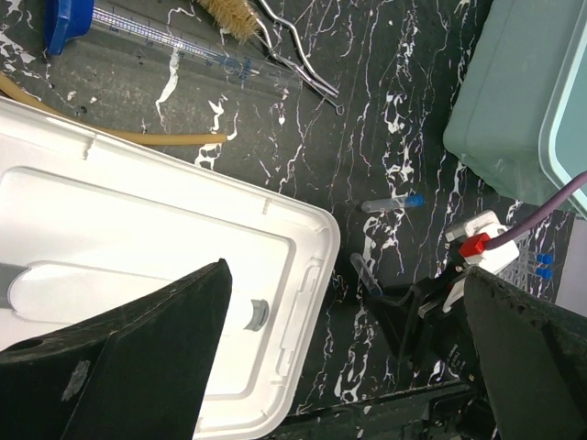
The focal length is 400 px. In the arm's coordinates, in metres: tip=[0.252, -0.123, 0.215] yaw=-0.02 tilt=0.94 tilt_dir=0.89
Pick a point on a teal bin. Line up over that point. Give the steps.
Teal bin: pixel (550, 109)
Going straight down, the gripper lands at: (179, 209)
Gap right in the picture ≈ 0.285 m
Gap up in the picture ≈ 0.082 m
Picture right, in the arm's axes = (cos(yaw), sin(yaw)) = (cos(-0.02), sin(-0.02)) = (1.000, -0.020)
Picture up, in the arm's axes = (-sin(yaw), cos(yaw)) = (0.020, 1.000)
Move = gap right × picture right + gap up × picture up = 0.285 × (1.000, -0.020) + 0.082 × (0.020, 1.000) = (0.287, 0.076) m
Goal = tip + move = (0.252, -0.123) + (0.287, 0.076) = (0.539, -0.047) m
Distance to move = √(0.287² + 0.076²) = 0.297 m
Lined up already (within 0.02 m)? 0.297 ≥ 0.02, so no
